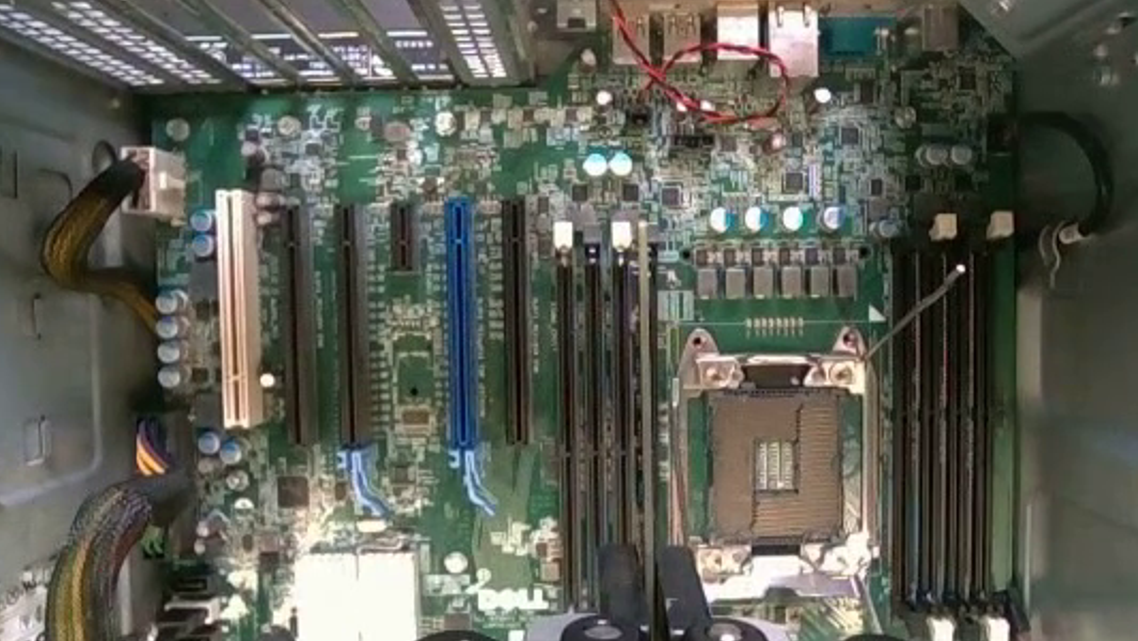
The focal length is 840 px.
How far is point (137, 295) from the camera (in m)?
0.308
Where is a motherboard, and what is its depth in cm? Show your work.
Location: (487, 334)
Opposite edges: (158, 352), (1010, 345)
Apparent span = sqrt((1010 - 158)^2 + (352 - 345)^2) = 852 px
Actual span ≈ 32.0 cm
Depth = focal length * actual span / apparent span = 840 * 32.0 / 852 = 31.5 cm
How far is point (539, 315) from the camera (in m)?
0.317
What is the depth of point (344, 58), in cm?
27.9
